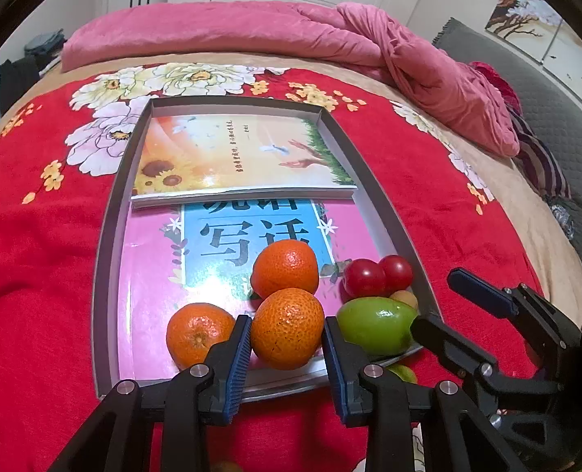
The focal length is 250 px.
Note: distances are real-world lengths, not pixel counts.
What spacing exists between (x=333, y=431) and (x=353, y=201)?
0.674ft

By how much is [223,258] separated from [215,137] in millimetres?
142

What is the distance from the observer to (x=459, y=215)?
283 millimetres

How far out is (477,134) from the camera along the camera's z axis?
54.7cm

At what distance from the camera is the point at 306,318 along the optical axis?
0.10 meters

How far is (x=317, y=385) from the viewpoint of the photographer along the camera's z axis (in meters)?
0.11

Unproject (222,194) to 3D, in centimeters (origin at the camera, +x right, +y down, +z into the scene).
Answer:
(-5.5, -3.4, 19.7)

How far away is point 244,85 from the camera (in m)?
0.34

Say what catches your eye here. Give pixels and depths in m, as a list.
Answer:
- dimpled round orange mandarin [287,328]: 0.097 m
- shallow grey metal tray [107,264]: 0.129 m

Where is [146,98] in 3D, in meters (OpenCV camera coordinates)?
(-0.198, -0.196, 0.269)

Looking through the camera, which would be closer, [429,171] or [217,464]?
[217,464]

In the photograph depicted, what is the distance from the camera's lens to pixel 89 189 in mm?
171

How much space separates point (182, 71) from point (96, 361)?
431 millimetres

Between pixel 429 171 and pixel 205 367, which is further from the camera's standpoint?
pixel 429 171

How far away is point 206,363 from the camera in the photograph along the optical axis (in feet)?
0.26

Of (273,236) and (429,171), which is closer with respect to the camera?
(273,236)

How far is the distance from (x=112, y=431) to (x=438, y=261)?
0.923 feet

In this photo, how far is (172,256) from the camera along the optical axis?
0.16 m
